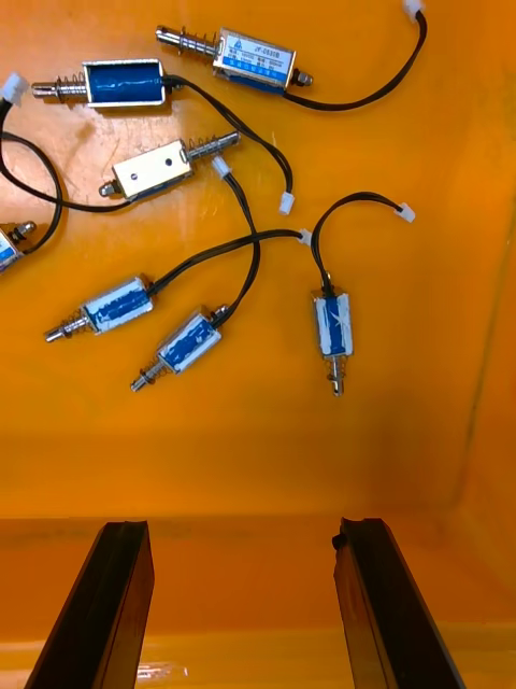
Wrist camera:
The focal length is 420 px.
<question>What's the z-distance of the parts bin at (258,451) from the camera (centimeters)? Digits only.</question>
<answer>21.7</answer>
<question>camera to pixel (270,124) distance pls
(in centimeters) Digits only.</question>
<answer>17.8</answer>
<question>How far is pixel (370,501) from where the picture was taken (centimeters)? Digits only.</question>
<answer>22.9</answer>
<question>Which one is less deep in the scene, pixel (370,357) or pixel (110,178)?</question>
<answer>pixel (110,178)</answer>
